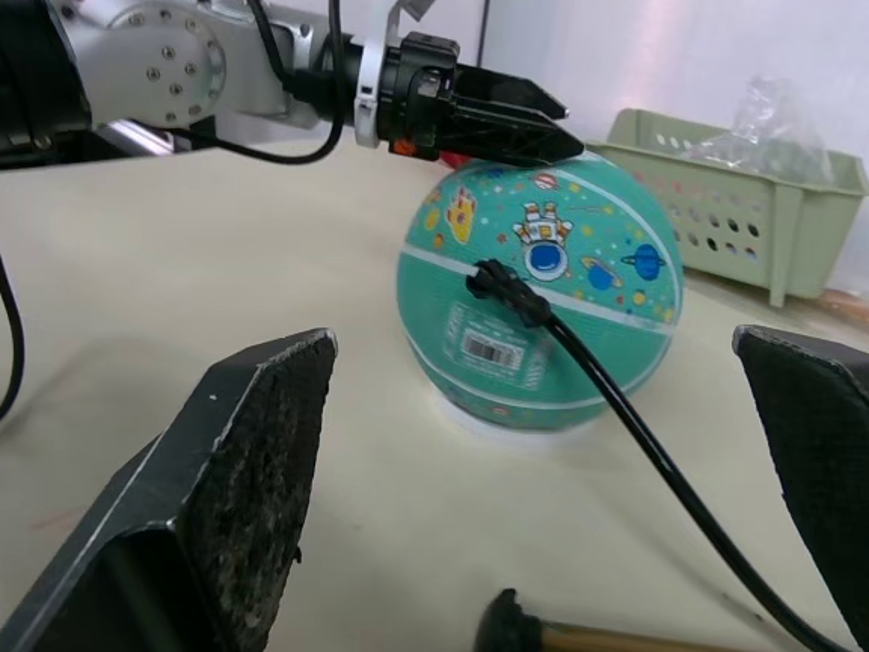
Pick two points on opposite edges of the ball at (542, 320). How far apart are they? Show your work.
True span ≈ 14.1 cm
Opposite edges: (530, 170), (552, 428)
Span in pixels = √((552 − 530)² + (428 − 170)²) = 259 px
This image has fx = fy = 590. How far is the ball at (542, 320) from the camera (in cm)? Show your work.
Depth = focal length × true span / span in pixels = 590 × 14.1 / 259 = 32.1 cm
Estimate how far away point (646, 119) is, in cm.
72.1
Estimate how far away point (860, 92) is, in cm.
67.1
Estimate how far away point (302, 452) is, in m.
0.085
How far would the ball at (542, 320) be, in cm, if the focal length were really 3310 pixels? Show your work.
Depth = focal length × true span / span in pixels = 3310 × 14.1 / 259 = 180.2 cm
